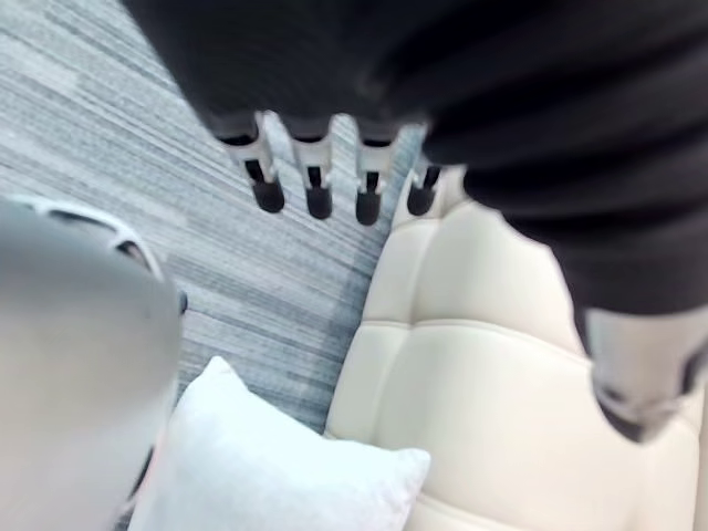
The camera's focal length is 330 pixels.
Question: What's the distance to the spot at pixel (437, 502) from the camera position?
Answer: 0.312 m.

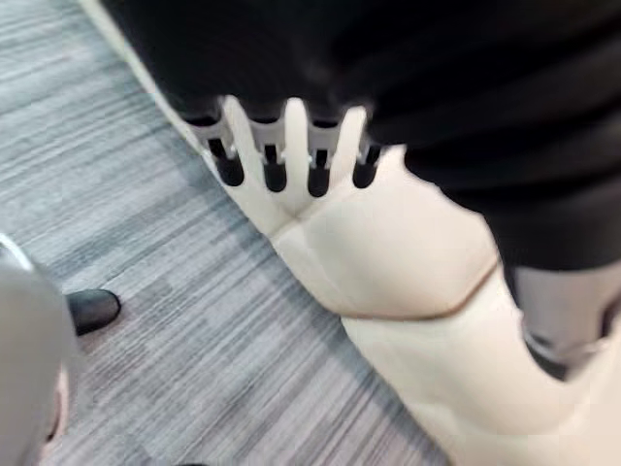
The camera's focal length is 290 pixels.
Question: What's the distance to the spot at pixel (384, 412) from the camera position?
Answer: 0.667 m.

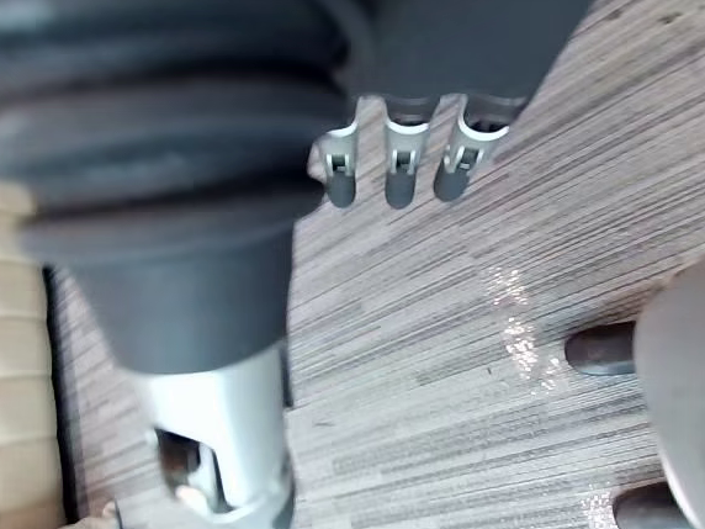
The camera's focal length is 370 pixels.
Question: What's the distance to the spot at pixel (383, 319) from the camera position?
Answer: 0.655 m.

